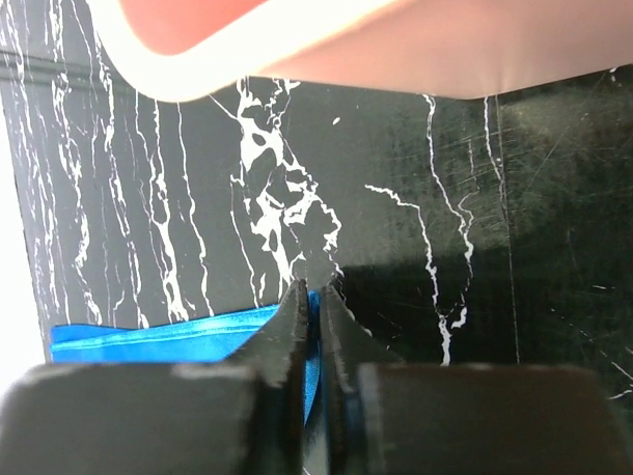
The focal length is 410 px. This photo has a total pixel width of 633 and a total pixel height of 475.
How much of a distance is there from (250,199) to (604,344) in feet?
0.446

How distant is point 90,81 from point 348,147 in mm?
249

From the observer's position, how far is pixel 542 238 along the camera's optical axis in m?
0.100

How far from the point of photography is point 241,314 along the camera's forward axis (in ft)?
0.636

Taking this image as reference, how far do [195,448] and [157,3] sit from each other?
6.1 centimetres

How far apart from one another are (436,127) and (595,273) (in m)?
0.055

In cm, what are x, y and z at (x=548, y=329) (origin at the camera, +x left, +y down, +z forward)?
(-5.8, 2.3, 10.1)

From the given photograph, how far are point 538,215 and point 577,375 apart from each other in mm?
77

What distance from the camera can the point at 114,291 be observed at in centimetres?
31.1

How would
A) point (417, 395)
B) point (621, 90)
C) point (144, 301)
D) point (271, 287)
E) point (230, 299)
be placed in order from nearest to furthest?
1. point (417, 395)
2. point (621, 90)
3. point (271, 287)
4. point (230, 299)
5. point (144, 301)

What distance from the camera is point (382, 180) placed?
131 mm

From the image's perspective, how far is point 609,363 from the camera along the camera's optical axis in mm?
92

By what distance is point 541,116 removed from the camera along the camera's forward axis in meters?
0.097

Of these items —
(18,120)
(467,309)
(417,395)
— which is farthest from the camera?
(18,120)

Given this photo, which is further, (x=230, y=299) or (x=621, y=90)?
(x=230, y=299)

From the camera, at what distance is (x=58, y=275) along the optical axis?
0.424 meters

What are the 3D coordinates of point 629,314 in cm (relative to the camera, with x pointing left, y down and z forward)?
(-7.0, 1.7, 8.9)

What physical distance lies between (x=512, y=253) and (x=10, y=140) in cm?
60.4

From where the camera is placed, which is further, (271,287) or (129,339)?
(129,339)

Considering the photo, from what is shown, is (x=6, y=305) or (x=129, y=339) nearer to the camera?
(x=129, y=339)

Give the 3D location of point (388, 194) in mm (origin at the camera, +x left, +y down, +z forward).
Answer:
(-23, -14, 130)

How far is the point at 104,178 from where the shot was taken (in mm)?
299

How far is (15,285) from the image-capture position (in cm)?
54.3
